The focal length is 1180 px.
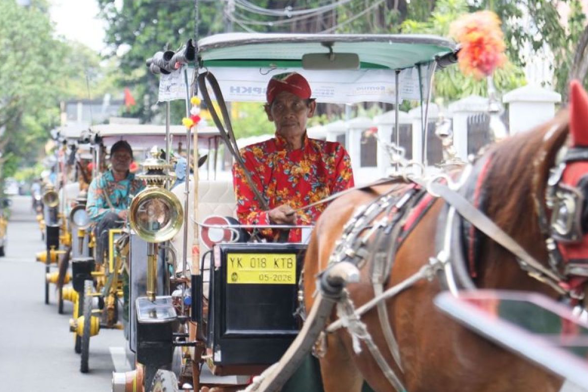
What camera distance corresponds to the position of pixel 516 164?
387 cm

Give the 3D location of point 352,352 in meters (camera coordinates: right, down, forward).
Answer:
(0.25, 0.68, 5.11)

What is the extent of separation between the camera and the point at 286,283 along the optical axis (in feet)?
19.2

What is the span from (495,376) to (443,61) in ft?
8.89

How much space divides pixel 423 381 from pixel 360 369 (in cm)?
84

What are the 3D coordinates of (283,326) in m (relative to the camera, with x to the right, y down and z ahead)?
(-0.05, 0.65, 5.87)

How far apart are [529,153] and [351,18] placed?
57.9 feet

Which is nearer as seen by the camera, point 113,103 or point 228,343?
point 228,343

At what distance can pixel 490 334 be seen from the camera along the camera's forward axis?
114 inches

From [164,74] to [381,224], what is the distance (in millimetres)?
2636

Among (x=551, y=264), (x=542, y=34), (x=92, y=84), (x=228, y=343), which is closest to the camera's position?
(x=551, y=264)

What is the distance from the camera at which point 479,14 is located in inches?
171

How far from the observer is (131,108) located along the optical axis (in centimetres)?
3216

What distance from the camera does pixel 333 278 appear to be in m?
4.51

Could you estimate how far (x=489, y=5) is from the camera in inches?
538

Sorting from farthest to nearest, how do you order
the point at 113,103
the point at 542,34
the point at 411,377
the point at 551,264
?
the point at 113,103, the point at 542,34, the point at 411,377, the point at 551,264

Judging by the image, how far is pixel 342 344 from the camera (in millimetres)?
5433

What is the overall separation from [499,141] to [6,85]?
43360 mm

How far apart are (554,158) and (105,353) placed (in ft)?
28.0

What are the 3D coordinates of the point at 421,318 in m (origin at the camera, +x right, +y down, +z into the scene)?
(0.45, 0.43, 4.19)

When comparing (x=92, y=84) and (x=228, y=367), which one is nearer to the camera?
(x=228, y=367)

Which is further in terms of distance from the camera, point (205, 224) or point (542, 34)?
point (542, 34)

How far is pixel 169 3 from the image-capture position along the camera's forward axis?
1260 inches
